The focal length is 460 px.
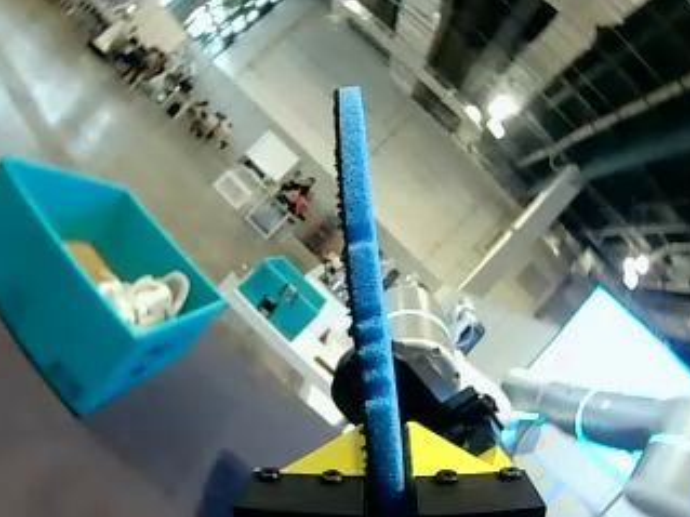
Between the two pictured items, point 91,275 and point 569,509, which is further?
point 569,509

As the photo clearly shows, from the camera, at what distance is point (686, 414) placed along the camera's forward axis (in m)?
0.44

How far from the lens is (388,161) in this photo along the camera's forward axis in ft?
26.74

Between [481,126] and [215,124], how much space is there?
15.604 ft

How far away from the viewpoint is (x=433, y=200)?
8.11 m

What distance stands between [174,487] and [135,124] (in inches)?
236.77

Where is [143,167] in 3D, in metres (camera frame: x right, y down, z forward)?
(-2.203, -0.962, 4.561)

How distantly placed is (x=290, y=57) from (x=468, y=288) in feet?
17.81

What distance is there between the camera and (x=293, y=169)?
764.9cm

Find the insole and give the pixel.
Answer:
(355,260)

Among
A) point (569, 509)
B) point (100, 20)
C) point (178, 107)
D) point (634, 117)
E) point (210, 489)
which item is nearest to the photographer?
point (210, 489)

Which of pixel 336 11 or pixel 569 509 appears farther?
pixel 336 11

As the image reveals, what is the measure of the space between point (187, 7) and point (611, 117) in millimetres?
7334

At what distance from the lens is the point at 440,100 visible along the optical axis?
793.5 cm

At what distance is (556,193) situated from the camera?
6.82 metres

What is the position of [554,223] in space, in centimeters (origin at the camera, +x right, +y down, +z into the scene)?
(384.3, -63.6, 777.2)

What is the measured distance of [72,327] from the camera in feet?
1.46

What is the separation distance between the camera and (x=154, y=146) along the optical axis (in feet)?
18.17
